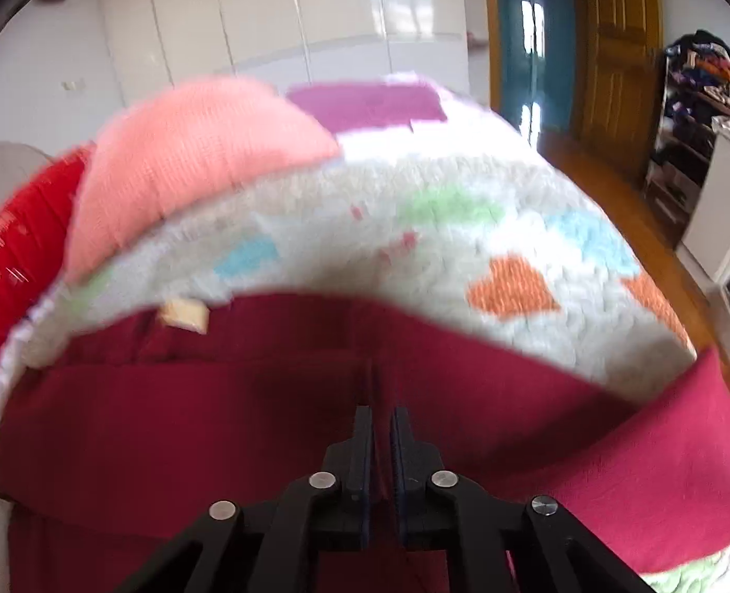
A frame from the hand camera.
Question: How much farther off is the surface at [521, 305] than the surface at [595, 433]?
Answer: 66 millimeters

Question: is the surface at [234, 377] closer than 200 millimeters to the camera
Return a boolean.
Answer: true

Question: What is the distance between the camera and the surface at [462, 140]?
Answer: 418 millimeters

Question: From where this photo was taken, how far away is the surface at [194, 193]?
Answer: 352 millimeters

Question: is the surface at [520, 103] behind the surface at [238, 400] depth-wise
Return a boolean.
Answer: true

